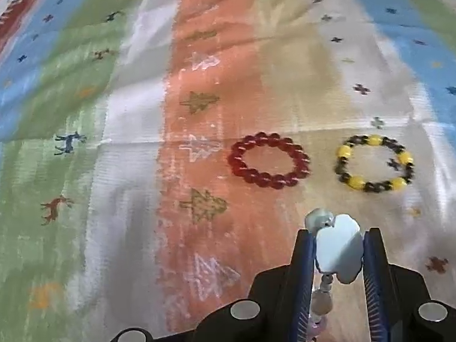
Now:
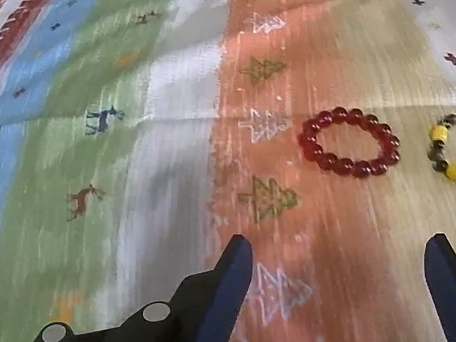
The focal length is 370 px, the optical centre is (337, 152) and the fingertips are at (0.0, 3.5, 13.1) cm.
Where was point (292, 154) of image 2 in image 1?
[223, 171]
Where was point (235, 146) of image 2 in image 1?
[177, 164]
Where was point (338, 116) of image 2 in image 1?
[260, 139]
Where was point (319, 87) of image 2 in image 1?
[246, 116]
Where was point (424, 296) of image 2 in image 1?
[329, 281]
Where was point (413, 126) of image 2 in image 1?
[322, 146]
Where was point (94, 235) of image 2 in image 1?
[65, 236]
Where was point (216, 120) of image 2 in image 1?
[162, 144]
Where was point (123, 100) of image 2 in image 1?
[85, 127]
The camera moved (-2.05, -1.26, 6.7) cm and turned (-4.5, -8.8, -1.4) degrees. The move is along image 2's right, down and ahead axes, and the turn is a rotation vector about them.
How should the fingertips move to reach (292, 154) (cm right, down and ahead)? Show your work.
Same point in image 1: (223, 171)
Lens distortion: small
With the camera's turn undone = (223, 171) rotated by (4.5, 8.8, 1.4) degrees = (283, 140)
Disparity in y = 140 - 154 = -14 px
Pixels from centre = 140 - 152 = -12 px
Depth = (focal length * move down - pixels from centre * move ahead) / disparity = (370 * (-1.26) - (-12) * 6.7) / (-14) = (-466.2 - (-80.4)) / (-14) = -385.8 / (-14) = 27.6 cm
Right of the camera = (x - centre x) * depth / focal length = (292 - 337) * 27.6 / 370 = -3.4 cm
Down from the camera = (y - centre y) * depth / focal length = (154 - 152) * 27.6 / 370 = 0.1 cm
Offset = (right, down, depth) - fingertips = (-3.4, 0.1, 27.6) - (0.0, 3.5, 13.1) = (-3.4, -3.4, 14.5) cm
Between the fingers? no
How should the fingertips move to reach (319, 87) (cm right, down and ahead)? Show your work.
Same point in image 1: (246, 116)
Lens distortion: too large to triangulate
Depth by eye ~ 32.1 cm
Right of the camera = (x - centre x) * depth / focal length = (319 - 337) * 32.1 / 370 = -1.6 cm
Down from the camera = (y - centre y) * depth / focal length = (87 - 152) * 32.1 / 370 = -5.6 cm
Offset = (right, down, depth) - fingertips = (-1.6, -5.6, 32.1) - (0.0, 3.5, 13.1) = (-1.6, -9.1, 19.0) cm
Between the fingers? no
